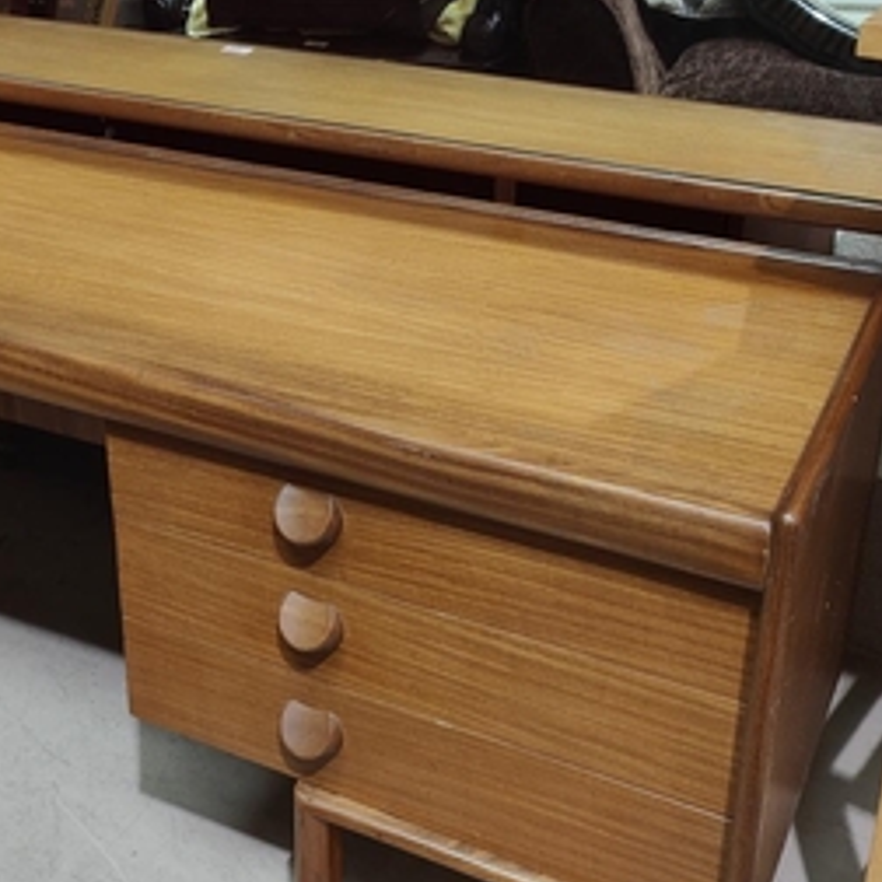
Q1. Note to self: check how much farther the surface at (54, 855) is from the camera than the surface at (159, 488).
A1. Close to 1.1 ft.

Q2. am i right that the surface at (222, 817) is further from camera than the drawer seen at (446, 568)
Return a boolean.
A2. True

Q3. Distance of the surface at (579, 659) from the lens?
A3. About 5.2 ft.

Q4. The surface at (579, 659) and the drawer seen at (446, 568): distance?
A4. Roughly 0.3 ft.

